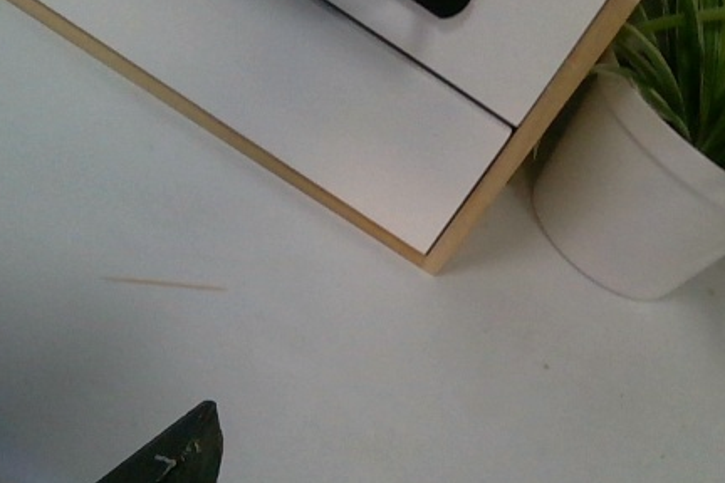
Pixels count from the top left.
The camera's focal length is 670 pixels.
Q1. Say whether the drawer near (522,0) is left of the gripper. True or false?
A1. False

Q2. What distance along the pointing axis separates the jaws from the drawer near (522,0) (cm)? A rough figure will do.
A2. 25

